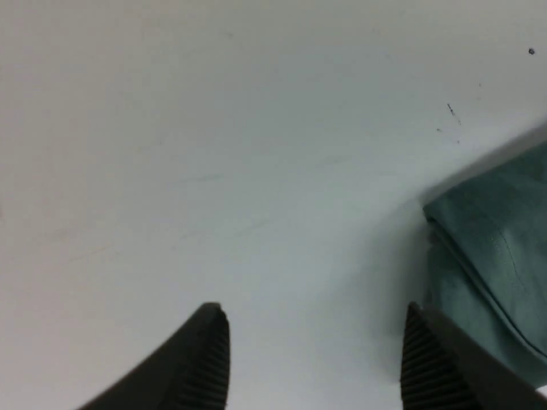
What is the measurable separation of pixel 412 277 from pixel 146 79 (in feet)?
0.594

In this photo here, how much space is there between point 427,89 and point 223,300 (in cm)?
16.0

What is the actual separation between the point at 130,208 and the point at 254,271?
0.070 metres

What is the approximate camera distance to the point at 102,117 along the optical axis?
0.245m

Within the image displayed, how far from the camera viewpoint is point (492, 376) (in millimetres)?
81

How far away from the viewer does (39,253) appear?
247 millimetres

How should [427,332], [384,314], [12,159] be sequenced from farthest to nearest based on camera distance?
[384,314] → [12,159] → [427,332]

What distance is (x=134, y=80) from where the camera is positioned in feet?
0.809

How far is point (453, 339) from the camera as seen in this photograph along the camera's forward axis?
0.308ft

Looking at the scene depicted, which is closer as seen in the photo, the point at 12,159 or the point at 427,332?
the point at 427,332

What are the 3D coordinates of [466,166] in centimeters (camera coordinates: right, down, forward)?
(11.3, -2.3, 29.6)

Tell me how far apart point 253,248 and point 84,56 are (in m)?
0.121

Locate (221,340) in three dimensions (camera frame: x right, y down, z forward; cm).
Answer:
(-1.1, 2.8, 10.7)

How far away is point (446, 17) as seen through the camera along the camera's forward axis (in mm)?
280

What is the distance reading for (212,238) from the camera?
266 mm

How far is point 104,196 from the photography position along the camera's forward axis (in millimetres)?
251

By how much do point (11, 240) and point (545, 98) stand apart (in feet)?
0.982

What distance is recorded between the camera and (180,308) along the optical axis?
267 mm

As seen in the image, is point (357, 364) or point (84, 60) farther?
point (357, 364)

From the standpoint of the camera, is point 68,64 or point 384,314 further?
point 384,314

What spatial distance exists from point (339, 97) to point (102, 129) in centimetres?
11.9

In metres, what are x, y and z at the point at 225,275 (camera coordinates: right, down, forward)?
(-0.025, 0.037, 0.270)

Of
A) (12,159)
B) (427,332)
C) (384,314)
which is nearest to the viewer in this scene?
(427,332)
